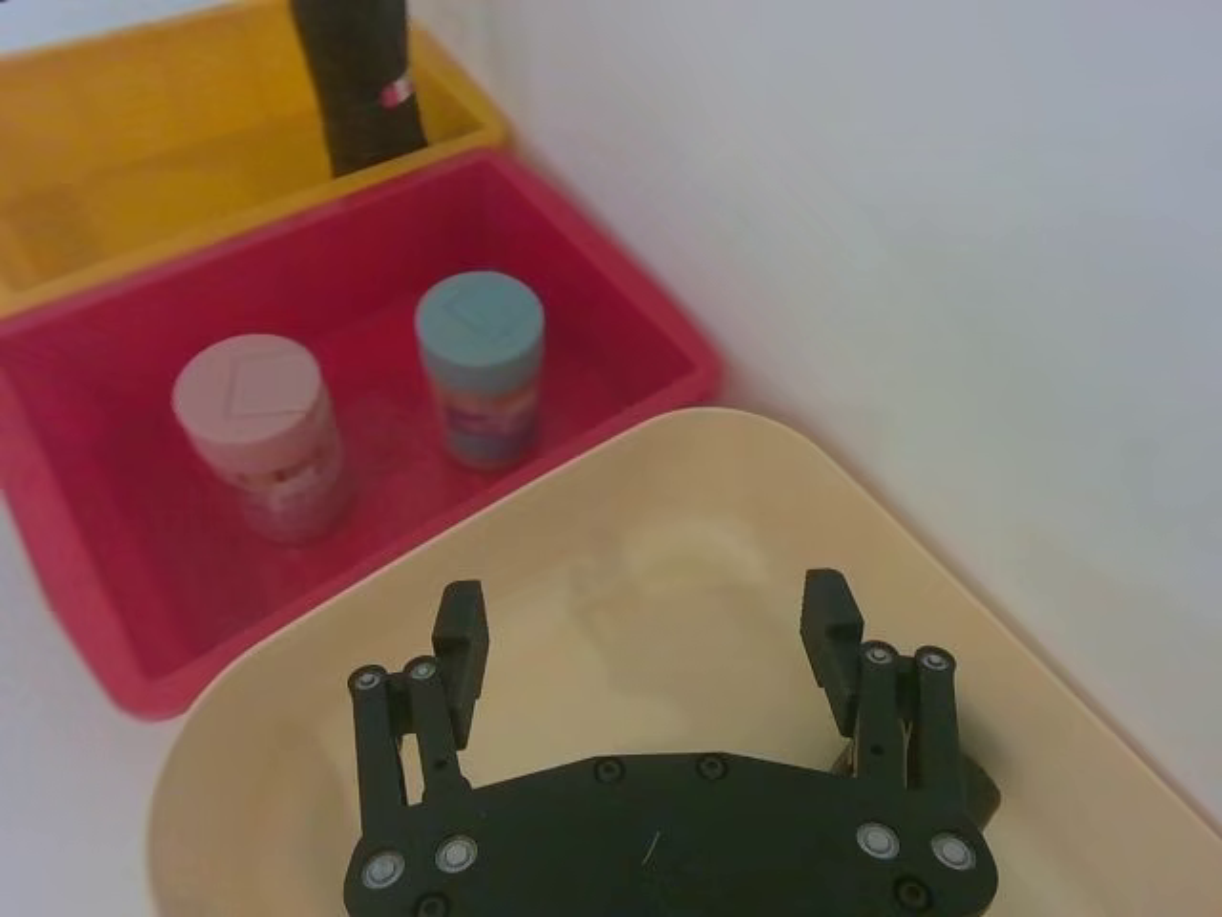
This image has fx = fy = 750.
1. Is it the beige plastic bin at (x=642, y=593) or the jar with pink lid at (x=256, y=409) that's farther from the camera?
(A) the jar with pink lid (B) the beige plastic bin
B
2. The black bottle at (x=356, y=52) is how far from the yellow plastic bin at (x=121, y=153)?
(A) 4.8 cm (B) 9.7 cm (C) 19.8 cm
C
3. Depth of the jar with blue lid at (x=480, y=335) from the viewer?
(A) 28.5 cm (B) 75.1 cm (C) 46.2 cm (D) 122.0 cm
A
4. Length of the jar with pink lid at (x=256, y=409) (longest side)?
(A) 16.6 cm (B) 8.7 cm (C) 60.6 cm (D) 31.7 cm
B
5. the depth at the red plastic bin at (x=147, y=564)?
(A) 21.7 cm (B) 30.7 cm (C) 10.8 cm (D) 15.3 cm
B
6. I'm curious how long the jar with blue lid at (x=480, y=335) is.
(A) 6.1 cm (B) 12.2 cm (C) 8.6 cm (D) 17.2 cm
C
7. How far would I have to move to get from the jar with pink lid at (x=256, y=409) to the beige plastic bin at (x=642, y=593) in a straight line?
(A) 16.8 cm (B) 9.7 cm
A
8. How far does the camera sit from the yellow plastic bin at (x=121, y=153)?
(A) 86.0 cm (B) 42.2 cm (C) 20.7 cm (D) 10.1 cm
B
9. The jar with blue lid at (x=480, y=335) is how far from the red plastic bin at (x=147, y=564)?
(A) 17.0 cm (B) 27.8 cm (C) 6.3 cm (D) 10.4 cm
A
